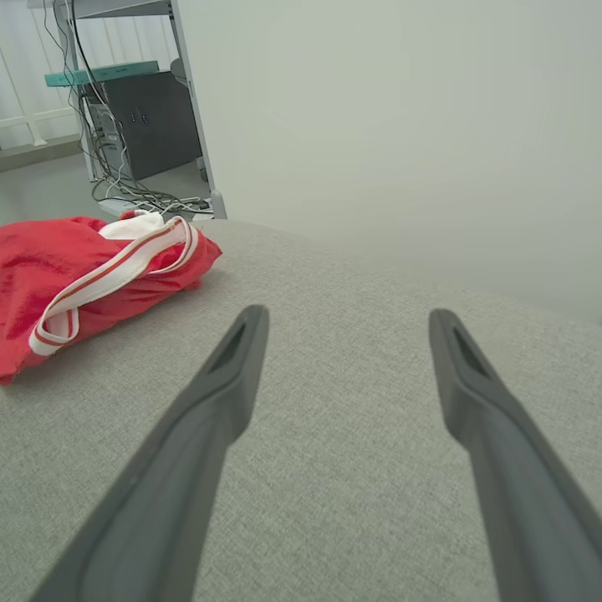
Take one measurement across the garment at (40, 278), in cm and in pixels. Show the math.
True size ≈ 10.1 cm
Endpoints: (12, 223), (73, 343)
Size in pixels = √((73 - 12)² + (343 - 223)²) = 135 px
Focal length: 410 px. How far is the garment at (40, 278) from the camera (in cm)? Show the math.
Depth = focal length × true size / size in pixels = 410 × 10.1 / 135 = 30.7 cm
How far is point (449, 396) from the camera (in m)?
0.09
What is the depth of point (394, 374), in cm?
29.9
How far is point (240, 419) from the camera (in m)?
0.09
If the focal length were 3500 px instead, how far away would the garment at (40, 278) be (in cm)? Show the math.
Depth = focal length × true size / size in pixels = 3500 × 10.1 / 135 = 261.9 cm
